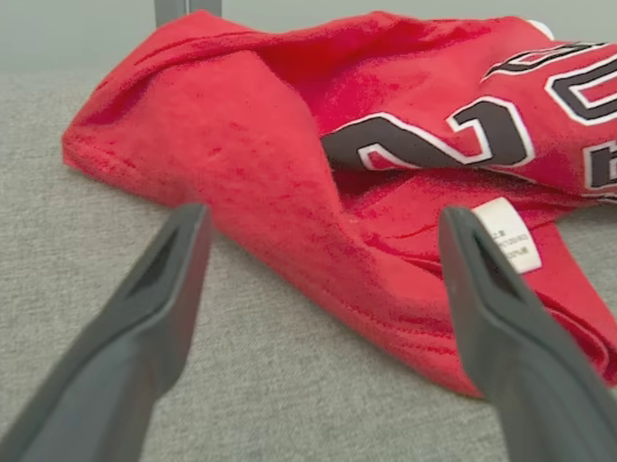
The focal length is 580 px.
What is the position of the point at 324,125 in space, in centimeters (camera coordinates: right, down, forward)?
(0.7, -4.7, 24.9)

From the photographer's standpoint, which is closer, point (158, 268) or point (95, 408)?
point (95, 408)

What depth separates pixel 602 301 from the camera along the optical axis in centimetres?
21.5

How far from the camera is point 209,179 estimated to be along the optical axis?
0.652ft

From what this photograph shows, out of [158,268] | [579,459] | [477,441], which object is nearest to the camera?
[579,459]

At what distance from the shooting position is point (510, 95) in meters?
0.215

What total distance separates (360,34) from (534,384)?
0.213m

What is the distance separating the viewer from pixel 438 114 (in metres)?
0.220

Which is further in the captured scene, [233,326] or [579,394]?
[233,326]

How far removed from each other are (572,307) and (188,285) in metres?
0.150

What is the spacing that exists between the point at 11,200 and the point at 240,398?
128mm

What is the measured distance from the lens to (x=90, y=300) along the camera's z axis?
0.192 m

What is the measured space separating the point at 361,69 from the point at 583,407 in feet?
0.715

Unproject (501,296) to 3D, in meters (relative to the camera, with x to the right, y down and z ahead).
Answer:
(0.028, 0.009, 0.084)

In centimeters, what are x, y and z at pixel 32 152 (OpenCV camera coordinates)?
(-12.3, -3.6, 25.2)

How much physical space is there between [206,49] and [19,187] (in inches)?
3.81

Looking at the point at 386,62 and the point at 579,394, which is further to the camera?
the point at 386,62

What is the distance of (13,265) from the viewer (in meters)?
0.201

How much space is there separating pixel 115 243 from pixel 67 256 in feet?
0.056

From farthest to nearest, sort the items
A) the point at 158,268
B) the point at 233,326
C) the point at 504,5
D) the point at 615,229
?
the point at 504,5, the point at 615,229, the point at 233,326, the point at 158,268

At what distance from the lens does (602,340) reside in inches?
7.15

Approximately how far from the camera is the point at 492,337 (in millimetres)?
81

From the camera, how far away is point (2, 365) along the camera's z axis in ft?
0.563
